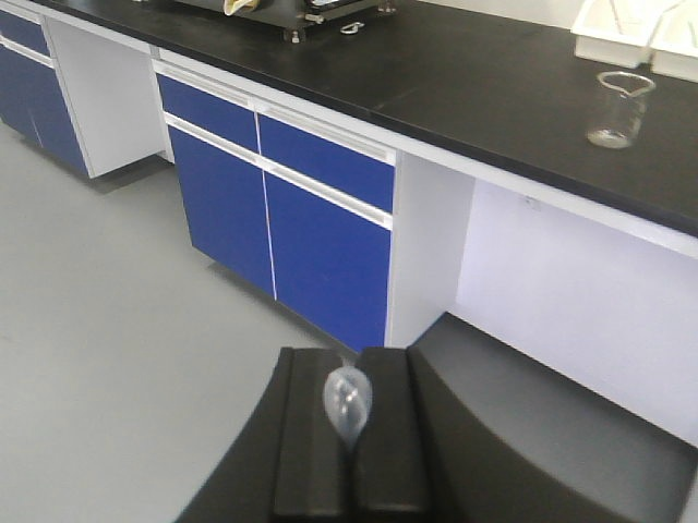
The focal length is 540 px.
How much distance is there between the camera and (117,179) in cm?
223.3

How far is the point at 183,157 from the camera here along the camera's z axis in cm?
146.8

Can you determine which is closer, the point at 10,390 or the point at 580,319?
the point at 580,319

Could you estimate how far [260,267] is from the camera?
1.485 meters

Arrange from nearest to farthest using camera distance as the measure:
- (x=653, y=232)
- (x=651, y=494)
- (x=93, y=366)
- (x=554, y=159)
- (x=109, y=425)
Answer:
(x=653, y=232), (x=554, y=159), (x=651, y=494), (x=109, y=425), (x=93, y=366)

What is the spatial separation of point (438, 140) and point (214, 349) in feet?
3.011

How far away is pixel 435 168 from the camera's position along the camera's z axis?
1100mm

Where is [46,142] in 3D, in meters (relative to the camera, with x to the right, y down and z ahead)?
(-1.214, -0.413, 2.169)

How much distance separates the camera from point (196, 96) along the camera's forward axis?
1290mm

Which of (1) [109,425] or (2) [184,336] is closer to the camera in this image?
(1) [109,425]

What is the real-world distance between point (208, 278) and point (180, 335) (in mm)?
249

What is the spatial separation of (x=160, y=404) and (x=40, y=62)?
1281 mm

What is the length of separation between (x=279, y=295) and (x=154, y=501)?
22.70 inches

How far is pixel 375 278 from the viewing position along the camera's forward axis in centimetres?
117.7

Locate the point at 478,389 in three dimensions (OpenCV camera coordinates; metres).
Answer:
(0.325, 0.366, 1.360)

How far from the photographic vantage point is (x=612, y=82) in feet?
2.679

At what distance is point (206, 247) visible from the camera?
64.44 inches
